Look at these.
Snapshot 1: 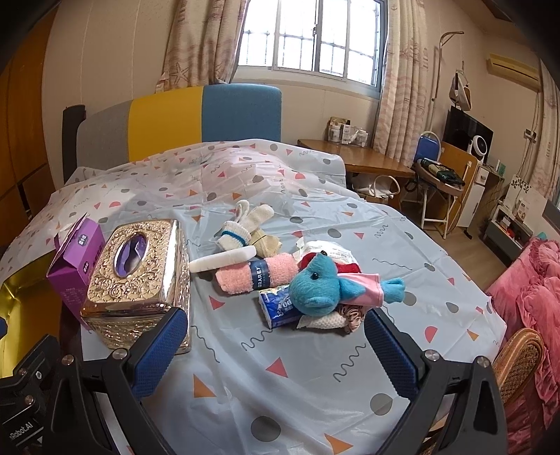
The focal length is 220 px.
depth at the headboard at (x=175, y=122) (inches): 31.6
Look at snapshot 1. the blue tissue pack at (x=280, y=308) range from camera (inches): 10.6
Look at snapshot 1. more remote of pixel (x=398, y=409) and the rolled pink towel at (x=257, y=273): rolled pink towel at (x=257, y=273)
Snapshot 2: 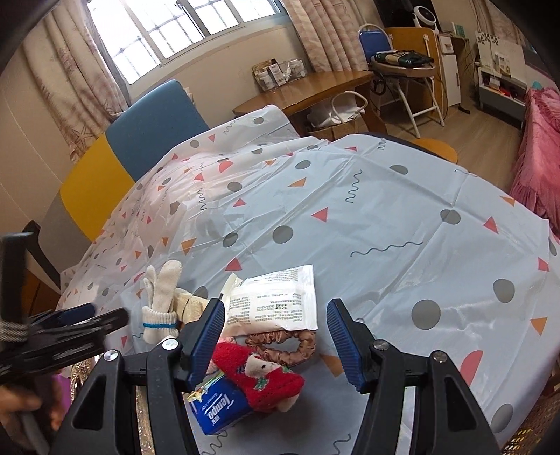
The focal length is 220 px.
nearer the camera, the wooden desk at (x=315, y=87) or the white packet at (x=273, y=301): white packet
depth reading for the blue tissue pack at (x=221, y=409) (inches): 6.4
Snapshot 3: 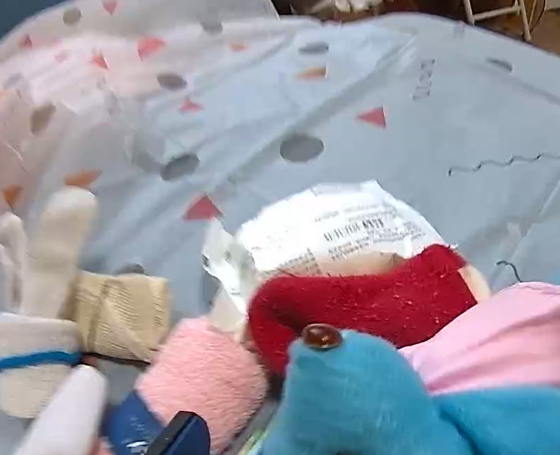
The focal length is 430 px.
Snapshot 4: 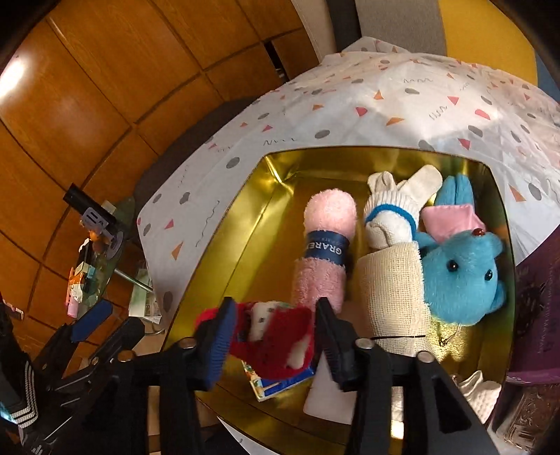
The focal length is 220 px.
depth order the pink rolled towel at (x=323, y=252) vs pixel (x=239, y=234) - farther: pixel (x=239, y=234)
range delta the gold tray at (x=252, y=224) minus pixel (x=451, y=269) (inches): 6.4
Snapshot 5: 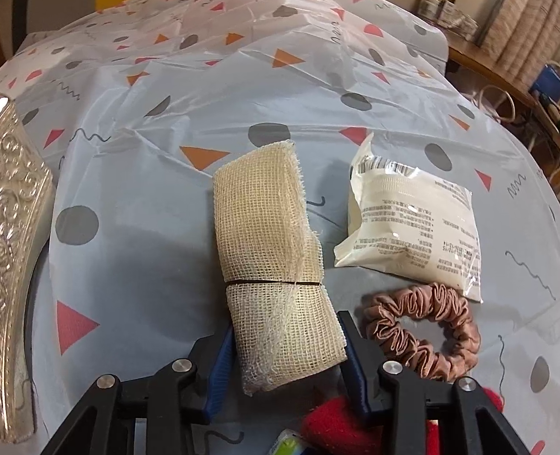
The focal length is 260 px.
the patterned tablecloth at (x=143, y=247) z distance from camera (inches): 5.2
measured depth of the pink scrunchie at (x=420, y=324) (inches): 4.9
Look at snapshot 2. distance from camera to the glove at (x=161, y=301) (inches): 10.1
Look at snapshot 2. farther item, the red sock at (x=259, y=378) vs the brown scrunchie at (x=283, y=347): brown scrunchie
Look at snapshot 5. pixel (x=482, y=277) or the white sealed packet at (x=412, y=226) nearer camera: white sealed packet at (x=412, y=226)
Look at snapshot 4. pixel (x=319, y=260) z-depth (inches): 6.4
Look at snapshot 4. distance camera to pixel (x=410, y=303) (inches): 4.5
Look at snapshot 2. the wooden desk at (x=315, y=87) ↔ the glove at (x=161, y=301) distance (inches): 34.6
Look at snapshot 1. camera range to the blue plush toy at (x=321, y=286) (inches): 9.1
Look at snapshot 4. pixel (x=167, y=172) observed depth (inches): 21.6
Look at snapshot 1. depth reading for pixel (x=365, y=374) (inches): 8.6
